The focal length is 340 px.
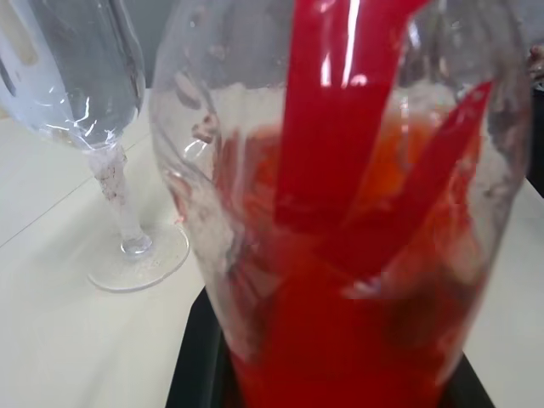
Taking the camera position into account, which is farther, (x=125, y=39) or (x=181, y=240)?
(x=181, y=240)

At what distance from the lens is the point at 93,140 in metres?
0.179

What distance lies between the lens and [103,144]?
0.182 metres

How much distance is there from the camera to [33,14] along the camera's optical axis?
140 millimetres

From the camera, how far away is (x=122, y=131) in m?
0.188

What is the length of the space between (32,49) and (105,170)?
0.068 m

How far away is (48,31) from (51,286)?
0.159 metres

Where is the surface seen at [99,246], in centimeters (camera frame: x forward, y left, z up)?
(25.1, 13.1, -3.0)

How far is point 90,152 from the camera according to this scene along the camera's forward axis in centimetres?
18.4

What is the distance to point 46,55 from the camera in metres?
0.149

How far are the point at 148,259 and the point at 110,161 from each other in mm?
77

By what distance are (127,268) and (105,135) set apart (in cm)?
9.4

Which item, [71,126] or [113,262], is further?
[113,262]

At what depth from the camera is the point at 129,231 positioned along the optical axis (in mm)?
230

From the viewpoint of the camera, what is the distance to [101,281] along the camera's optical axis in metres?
0.219

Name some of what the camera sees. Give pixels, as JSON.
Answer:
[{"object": "red drink", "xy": [341, 281]}]

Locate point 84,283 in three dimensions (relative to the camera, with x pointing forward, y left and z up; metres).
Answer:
(0.221, 0.125, -0.052)

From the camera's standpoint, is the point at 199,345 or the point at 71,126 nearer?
the point at 199,345
